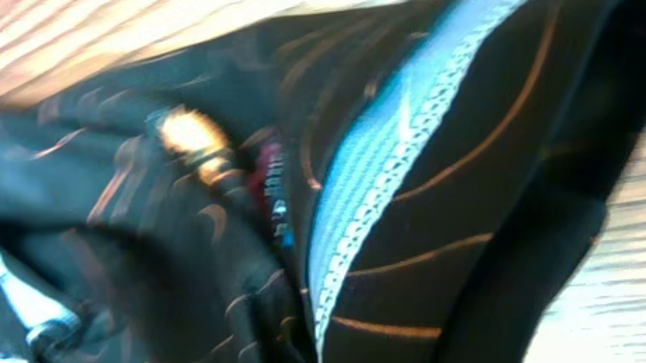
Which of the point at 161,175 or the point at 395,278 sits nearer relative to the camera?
the point at 395,278

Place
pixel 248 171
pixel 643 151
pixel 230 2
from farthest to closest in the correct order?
pixel 248 171
pixel 230 2
pixel 643 151

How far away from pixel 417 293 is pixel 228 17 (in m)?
0.133

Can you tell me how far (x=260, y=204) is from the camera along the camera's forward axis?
0.189 m

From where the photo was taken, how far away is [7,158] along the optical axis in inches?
8.86

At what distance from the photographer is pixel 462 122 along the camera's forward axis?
8.1cm

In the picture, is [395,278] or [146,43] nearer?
[395,278]

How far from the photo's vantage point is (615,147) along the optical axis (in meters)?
0.126

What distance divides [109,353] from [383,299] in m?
0.216

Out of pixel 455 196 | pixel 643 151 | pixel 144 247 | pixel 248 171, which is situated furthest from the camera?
pixel 144 247

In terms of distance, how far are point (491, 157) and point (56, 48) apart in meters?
0.196

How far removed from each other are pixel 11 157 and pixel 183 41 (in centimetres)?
11.0

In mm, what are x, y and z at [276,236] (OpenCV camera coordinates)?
(-19, 23, 188)

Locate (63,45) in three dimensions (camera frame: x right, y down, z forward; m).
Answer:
(-0.109, -0.058, 0.201)

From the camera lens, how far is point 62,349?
0.250m

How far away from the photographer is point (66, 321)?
0.786 feet

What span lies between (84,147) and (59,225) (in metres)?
0.046

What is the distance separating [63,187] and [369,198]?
18.8 centimetres

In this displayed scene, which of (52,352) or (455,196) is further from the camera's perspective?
(52,352)

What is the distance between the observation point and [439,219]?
3.12 inches

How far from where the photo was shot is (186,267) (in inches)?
8.10

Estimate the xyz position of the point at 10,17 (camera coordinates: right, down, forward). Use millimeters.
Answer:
(-132, -70, 204)

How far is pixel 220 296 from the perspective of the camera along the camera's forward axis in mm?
191
